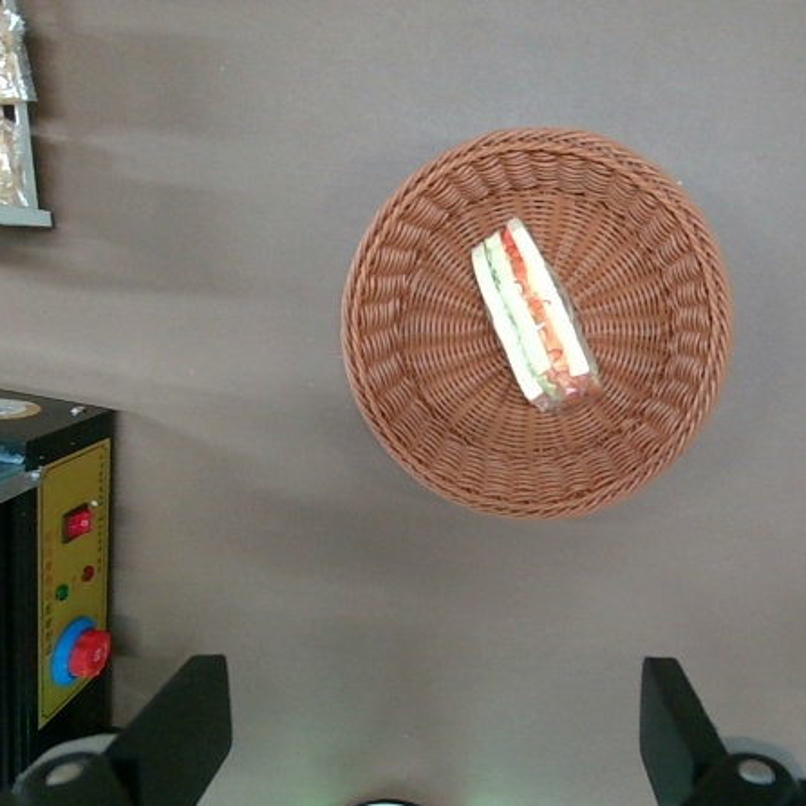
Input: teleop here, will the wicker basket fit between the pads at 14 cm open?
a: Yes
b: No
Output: b: No
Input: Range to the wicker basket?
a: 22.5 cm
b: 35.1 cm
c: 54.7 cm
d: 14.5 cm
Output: c: 54.7 cm
